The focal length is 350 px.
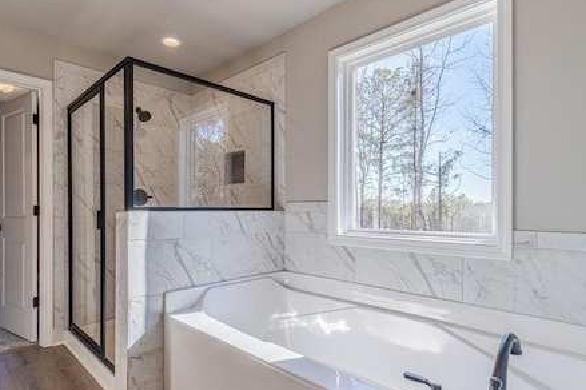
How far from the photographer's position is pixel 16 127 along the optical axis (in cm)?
281

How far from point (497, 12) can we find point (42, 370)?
345 cm

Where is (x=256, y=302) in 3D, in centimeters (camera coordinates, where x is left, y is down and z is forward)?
(26, 76, 240)

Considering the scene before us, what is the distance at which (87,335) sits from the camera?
2.42m

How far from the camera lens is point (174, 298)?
1949mm

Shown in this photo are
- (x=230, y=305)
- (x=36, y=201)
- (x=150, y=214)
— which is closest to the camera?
(x=150, y=214)

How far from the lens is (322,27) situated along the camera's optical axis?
262 centimetres

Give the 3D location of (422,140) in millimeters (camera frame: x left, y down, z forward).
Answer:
(-749, -313, 2217)

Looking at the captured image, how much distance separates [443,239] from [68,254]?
2.79m

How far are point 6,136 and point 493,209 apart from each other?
380 cm

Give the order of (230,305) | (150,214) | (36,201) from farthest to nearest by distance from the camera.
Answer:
(36,201) → (230,305) → (150,214)

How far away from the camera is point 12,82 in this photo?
2504 millimetres

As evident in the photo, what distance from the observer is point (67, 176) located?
2746 mm

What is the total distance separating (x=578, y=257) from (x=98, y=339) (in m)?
2.78

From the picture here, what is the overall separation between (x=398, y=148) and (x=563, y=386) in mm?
1398

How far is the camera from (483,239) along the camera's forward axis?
75.7 inches

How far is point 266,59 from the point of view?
3.01 m

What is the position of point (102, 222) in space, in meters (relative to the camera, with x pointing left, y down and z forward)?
(1.39, 0.20, 2.38)

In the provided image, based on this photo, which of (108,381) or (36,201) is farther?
(36,201)

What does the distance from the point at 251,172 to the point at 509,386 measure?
2.12 metres

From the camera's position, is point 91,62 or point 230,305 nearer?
point 230,305

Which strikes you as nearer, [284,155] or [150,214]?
[150,214]

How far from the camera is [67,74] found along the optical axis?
2802 millimetres
